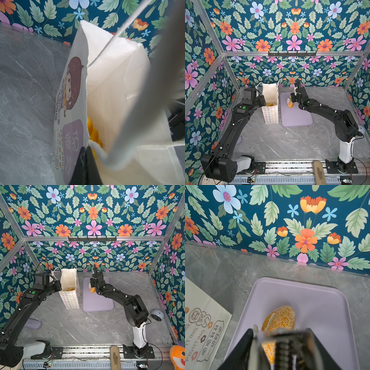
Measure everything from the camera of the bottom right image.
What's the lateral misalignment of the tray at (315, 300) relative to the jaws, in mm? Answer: right by 107
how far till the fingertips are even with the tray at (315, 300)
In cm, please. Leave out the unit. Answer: 16.7
